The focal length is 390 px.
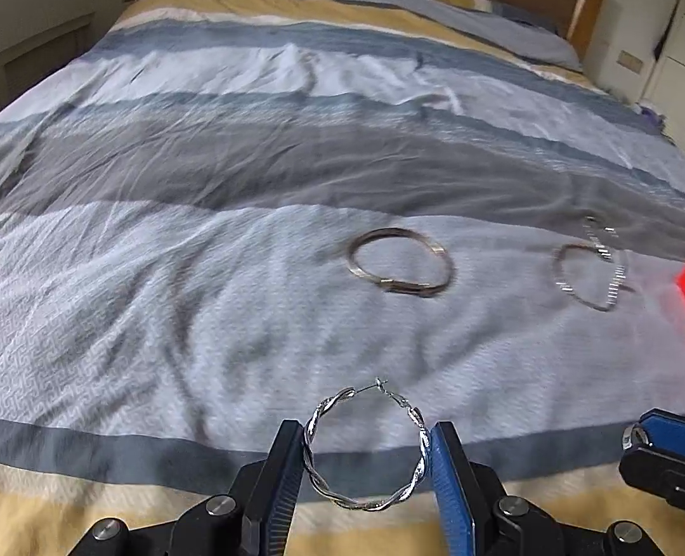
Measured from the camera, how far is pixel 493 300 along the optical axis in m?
0.238

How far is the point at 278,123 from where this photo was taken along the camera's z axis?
0.391 m

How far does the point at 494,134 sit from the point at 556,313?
0.323 meters

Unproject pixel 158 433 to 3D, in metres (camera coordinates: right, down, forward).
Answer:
(-0.085, 0.068, 0.153)

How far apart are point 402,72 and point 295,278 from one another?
0.568 m

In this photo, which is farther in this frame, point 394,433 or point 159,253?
point 159,253

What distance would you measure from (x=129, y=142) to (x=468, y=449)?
40.1 centimetres

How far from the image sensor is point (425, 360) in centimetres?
20.0

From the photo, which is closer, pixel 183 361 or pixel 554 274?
pixel 183 361

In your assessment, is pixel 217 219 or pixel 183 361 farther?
pixel 217 219

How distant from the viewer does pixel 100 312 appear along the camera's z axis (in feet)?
0.641

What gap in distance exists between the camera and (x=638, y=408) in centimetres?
18.6

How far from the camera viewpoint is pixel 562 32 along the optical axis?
1.314 meters

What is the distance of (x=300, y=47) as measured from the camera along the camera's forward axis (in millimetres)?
693

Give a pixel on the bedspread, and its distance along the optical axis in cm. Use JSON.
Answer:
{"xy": [167, 293], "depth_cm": 21.1}

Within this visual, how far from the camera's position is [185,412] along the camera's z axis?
164 mm

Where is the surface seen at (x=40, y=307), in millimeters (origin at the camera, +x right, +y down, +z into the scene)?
(-191, 11, 192)

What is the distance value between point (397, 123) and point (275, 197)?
0.684ft
